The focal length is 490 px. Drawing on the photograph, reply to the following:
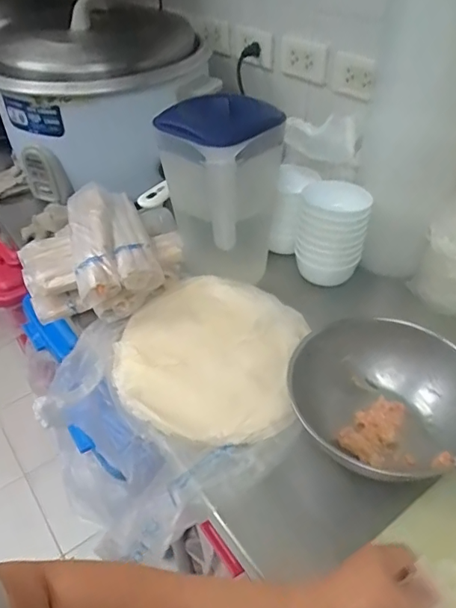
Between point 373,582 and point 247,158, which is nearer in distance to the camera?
point 373,582

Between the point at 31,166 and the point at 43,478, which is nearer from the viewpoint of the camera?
the point at 31,166

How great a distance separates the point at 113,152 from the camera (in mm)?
1013

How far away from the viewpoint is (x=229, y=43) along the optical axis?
119.6 cm

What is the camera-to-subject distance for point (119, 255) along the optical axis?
714 millimetres

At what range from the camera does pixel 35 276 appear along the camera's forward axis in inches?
28.75

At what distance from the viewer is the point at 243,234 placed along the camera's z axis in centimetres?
70.7

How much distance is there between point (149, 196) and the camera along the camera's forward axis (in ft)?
2.56

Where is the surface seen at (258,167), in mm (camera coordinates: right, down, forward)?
(41, -184, 659)

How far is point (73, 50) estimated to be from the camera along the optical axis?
0.88m

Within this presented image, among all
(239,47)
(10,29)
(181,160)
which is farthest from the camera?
(239,47)

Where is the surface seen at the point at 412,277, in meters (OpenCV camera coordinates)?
(0.311, -0.045, 0.823)

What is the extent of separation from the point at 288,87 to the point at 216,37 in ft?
0.99

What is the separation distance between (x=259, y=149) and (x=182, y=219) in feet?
0.63

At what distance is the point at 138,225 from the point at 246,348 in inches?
12.67

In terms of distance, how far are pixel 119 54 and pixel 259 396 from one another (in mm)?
609

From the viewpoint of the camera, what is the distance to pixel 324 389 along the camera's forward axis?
2.058ft

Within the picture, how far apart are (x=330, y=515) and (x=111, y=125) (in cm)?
77.1

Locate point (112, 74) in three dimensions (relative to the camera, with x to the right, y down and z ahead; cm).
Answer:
(-19.7, -39.1, 83.1)

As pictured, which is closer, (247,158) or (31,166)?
(247,158)

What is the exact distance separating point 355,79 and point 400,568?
0.82 meters

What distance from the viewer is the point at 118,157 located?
103.2cm

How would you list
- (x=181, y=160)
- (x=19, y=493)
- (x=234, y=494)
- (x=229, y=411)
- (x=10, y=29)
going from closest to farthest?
(x=234, y=494), (x=229, y=411), (x=181, y=160), (x=10, y=29), (x=19, y=493)
